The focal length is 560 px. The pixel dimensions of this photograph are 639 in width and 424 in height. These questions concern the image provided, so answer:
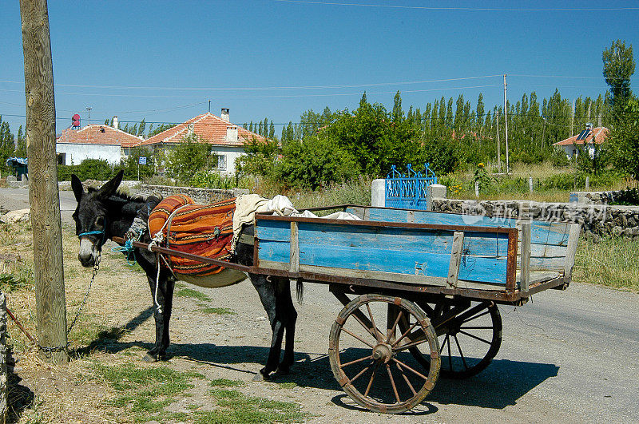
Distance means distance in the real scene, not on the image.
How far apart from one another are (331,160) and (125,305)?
51.9ft

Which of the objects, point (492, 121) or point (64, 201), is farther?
point (492, 121)

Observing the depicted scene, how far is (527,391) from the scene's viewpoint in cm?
534

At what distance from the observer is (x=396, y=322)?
468cm

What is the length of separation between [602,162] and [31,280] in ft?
90.7

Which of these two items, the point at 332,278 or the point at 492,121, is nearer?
the point at 332,278

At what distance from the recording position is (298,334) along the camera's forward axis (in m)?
7.43

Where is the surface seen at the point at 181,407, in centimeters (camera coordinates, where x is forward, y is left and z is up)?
(484, 120, -170)

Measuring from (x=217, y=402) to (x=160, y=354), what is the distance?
143 centimetres

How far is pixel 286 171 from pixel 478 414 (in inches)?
777

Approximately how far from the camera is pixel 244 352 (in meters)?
6.72

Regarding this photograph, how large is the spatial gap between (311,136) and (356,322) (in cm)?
1783

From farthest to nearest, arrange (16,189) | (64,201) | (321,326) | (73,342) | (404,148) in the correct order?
(16,189)
(64,201)
(404,148)
(321,326)
(73,342)

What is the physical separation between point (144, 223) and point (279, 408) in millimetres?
2659

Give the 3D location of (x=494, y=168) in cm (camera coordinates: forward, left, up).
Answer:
(5297, -1657, 417)

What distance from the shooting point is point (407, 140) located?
1013 inches

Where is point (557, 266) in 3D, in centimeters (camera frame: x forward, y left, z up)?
(525, -224, -51)

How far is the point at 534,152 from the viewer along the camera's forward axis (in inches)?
2229

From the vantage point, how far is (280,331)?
5.71 meters

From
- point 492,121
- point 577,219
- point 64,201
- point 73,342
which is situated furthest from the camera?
point 492,121

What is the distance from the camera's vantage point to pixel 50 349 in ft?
18.1

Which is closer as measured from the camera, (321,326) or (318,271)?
(318,271)

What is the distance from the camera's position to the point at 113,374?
5.48m
